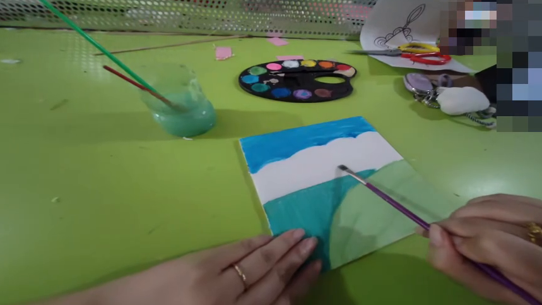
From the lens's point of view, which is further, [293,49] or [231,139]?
[293,49]

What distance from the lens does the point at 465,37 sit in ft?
1.15

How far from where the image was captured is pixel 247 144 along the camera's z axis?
0.24m

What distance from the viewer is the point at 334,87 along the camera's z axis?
0.31 meters

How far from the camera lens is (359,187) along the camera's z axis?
205 mm

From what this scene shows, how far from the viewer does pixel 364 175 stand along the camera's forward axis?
214mm

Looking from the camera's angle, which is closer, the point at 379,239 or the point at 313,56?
the point at 379,239

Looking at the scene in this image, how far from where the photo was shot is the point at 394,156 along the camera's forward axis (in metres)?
0.23

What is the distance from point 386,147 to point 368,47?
35.2cm

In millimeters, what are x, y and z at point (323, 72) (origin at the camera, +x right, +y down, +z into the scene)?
(94, -192, 332)

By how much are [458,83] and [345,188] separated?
38.0 cm

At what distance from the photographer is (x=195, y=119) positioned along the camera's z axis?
237mm

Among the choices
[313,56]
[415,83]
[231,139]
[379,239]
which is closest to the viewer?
[379,239]

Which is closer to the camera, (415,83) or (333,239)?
(333,239)

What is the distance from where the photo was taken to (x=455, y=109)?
262 mm

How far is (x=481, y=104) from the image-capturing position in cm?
26.9

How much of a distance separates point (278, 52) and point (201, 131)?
0.28m

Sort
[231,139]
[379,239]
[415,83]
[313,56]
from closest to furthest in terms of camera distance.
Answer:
[379,239]
[231,139]
[415,83]
[313,56]

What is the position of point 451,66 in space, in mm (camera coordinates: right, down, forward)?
(378, -238, 359)

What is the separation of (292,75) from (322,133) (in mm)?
167

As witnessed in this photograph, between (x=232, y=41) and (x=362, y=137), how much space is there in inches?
14.91

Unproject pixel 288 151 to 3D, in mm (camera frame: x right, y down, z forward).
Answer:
(21, -3, 233)

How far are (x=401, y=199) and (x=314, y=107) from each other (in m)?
0.19
